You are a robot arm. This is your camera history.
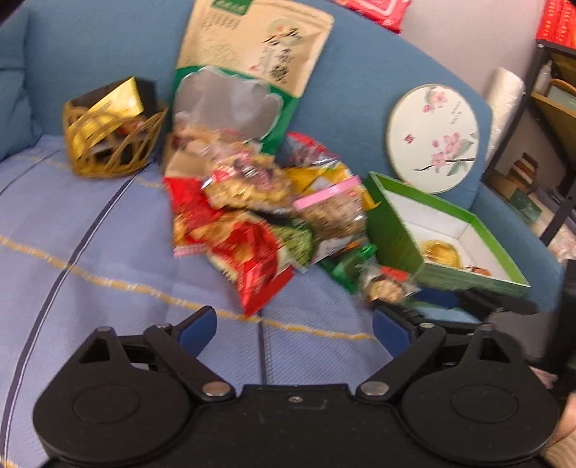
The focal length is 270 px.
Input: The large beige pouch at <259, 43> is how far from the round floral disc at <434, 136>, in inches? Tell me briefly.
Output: Around 12.6 inches, point to point.
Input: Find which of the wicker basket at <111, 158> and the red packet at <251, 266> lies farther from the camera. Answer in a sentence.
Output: My answer is the wicker basket.
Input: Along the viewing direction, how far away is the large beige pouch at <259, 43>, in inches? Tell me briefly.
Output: 10.4 inches or so.
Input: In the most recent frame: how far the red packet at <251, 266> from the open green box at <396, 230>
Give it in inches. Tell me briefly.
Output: Around 7.6 inches.
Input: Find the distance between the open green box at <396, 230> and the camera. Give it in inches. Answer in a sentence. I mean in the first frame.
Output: Its depth is about 12.1 inches.
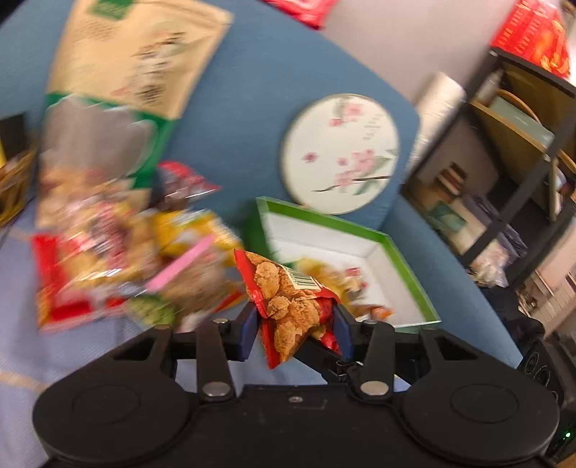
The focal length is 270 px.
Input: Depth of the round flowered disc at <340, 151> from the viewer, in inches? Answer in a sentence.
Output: The round flowered disc at <340, 151> sits about 15.2 inches away.
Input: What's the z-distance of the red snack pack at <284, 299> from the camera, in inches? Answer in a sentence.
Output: The red snack pack at <284, 299> sits about 5.3 inches away.
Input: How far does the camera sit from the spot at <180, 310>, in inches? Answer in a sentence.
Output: I'd say 8.6 inches.
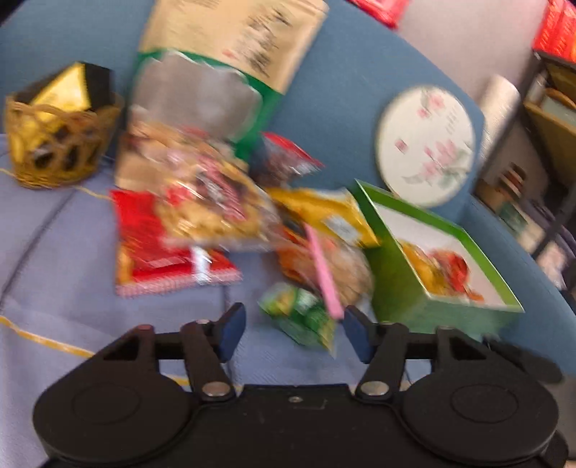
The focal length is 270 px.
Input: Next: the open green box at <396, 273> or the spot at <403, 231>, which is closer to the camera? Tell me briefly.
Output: The open green box at <396, 273>.
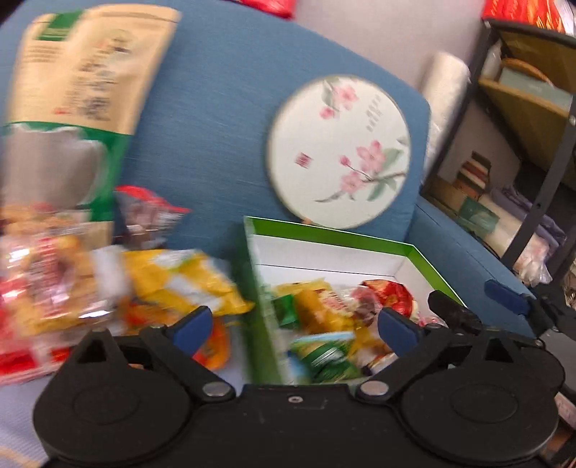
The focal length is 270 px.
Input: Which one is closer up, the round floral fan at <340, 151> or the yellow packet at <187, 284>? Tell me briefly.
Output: Going with the yellow packet.
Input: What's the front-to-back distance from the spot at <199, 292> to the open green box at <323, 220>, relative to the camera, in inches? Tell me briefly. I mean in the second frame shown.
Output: Looks like 8.8 inches.
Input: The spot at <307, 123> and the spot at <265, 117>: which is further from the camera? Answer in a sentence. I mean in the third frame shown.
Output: The spot at <307, 123>, it's more distant.
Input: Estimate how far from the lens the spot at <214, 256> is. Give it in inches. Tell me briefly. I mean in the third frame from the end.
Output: 9.2 inches.
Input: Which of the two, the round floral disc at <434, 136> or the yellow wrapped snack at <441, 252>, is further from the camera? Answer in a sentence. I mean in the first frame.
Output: It's the round floral disc.
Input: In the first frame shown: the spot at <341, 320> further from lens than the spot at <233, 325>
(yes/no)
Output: yes
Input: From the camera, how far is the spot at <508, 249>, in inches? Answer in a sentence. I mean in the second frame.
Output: The depth is 25.1 inches.
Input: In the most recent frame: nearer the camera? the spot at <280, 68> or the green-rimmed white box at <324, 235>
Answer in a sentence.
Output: The closer one is the spot at <280, 68>.
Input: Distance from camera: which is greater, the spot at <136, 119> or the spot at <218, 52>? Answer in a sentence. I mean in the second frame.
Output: The spot at <218, 52> is farther.
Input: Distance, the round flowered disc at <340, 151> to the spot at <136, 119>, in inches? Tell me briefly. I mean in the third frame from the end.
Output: ~11.2 inches
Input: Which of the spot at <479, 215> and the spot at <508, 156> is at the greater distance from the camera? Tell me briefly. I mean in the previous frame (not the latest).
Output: Farther: the spot at <508, 156>
